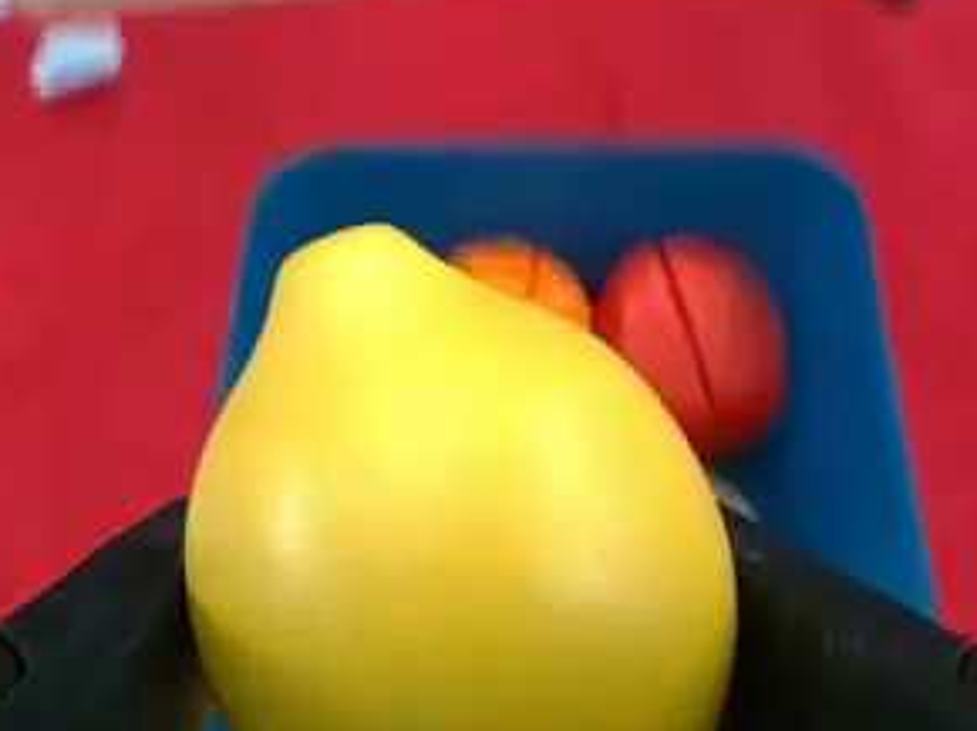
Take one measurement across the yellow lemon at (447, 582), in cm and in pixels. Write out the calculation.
Real span ~ 4.4 cm
Edges: (197, 472), (718, 702)
Span in the image = sqrt((718 - 197)**2 + (702 - 472)**2) = 570 px
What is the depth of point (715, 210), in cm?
24.0
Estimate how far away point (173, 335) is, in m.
0.30
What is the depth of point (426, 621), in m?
0.08
